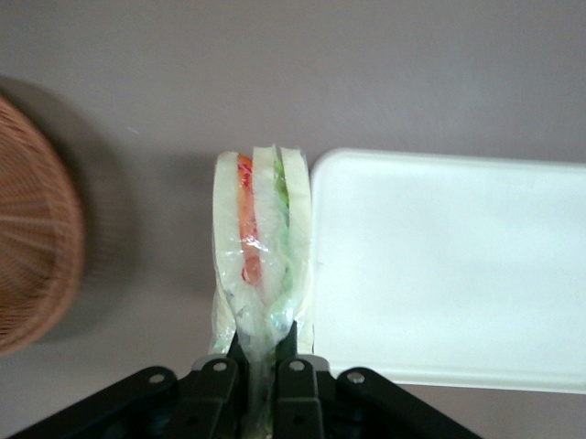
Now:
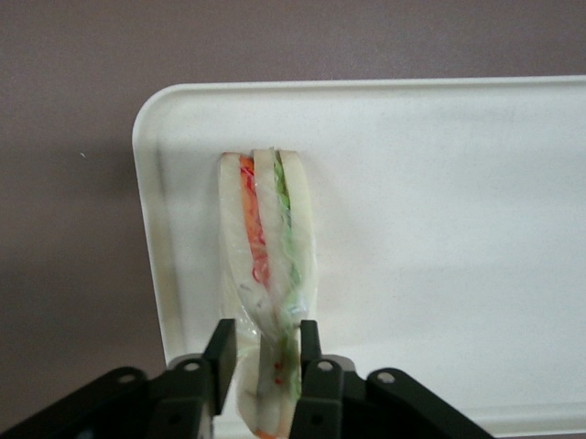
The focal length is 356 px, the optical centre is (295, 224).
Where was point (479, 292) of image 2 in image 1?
[502, 288]
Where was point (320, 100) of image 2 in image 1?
[419, 160]
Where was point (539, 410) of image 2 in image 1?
[535, 374]
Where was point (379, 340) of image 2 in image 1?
[434, 314]
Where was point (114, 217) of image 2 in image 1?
hidden
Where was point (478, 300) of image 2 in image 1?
[501, 293]
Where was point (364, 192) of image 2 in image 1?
[438, 217]
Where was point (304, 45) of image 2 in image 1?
[415, 128]
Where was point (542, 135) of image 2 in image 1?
[552, 193]
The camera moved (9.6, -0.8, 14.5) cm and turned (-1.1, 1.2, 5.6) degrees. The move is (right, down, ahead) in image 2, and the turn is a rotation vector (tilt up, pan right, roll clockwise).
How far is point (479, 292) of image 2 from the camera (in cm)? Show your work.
Match in image 1: (502, 288)
Lens distortion: small
With the camera's turn undone = (502, 288) rotated by (1.1, -1.2, -5.6) degrees = (496, 260)
Disparity in y = 260 - 292 = -32 px
Pixels from centre = 260 - 224 = 36 px
Depth = (focal length * move down - pixels from centre * move ahead) / disparity = (356 * (-0.8) - 36 * 14.5) / (-32) = (-284.8 - 522) / (-32) = -806.8 / (-32) = 25.2 cm
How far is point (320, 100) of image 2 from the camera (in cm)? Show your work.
Match in image 1: (419, 160)
Lens distortion: small
With the camera's turn undone = (419, 160) rotated by (1.1, -1.2, -5.6) degrees = (404, 142)
Disparity in x = 404 - 320 = 84 px
Pixels from centre = 404 - 295 = 109 px
Depth = (focal length * move right - pixels from centre * move ahead) / disparity = (356 * 9.6 - 109 * 14.5) / 84 = (3417.6 - 1580.5) / 84 = 1837.1 / 84 = 21.9 cm
